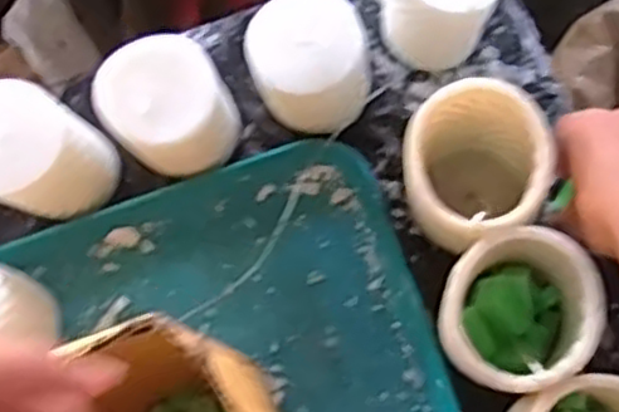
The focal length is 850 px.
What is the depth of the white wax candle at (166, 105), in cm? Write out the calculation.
Opposite edges: (129, 42), (203, 171)
Physical size ~ 9.4 cm
Size in pixels = sqrt((203 - 129)**2 + (171 - 42)**2) = 149 px
Depth = focal length * physical size / size in pixels = 850 * 9.4 / 149 = 53.6 cm
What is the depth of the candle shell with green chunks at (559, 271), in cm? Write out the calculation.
Opposite edges: (438, 311), (607, 311)
Physical size ~ 10.0 cm
Size in pixels = 607 - 438 = 169 px
Depth = focal length * physical size / size in pixels = 850 * 10.0 / 169 = 50.3 cm
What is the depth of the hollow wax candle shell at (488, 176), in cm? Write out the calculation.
Opposite edges: (463, 78), (463, 252)
Physical size ~ 10.8 cm
Size in pixels = 252 - 78 = 174 px
Depth = focal length * physical size / size in pixels = 850 * 10.8 / 174 = 52.8 cm
